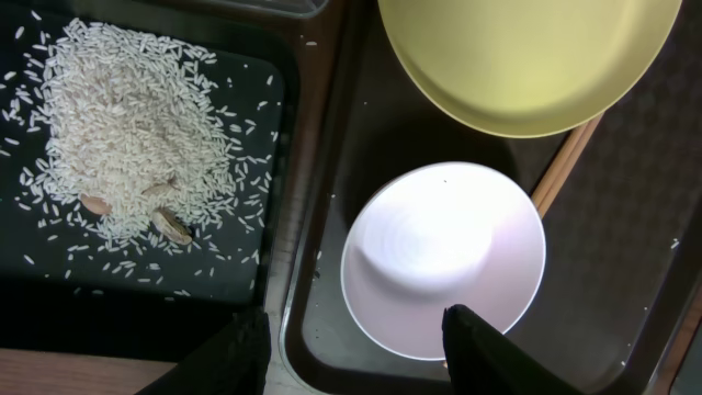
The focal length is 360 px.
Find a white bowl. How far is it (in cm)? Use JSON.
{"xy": [444, 248], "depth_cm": 24.5}
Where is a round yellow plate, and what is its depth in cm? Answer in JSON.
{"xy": [522, 65], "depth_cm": 22.5}
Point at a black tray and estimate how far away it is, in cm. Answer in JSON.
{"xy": [593, 327], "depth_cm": 27.8}
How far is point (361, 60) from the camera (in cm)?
21.2
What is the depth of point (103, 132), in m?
0.20
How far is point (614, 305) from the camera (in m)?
0.28
